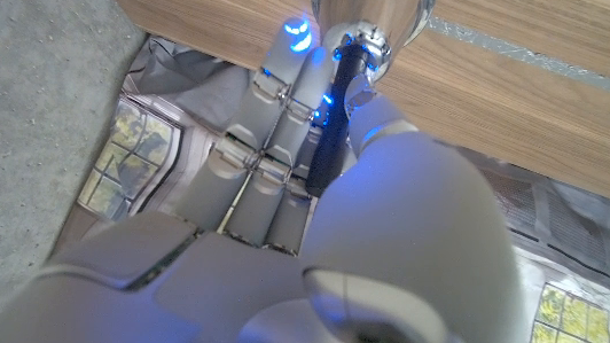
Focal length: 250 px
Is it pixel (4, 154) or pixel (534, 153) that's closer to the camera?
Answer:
pixel (4, 154)
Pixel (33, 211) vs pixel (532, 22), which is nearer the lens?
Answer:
pixel (532, 22)
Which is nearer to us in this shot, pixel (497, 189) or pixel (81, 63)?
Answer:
pixel (81, 63)
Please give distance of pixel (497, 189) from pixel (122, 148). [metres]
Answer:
approximately 0.764 meters
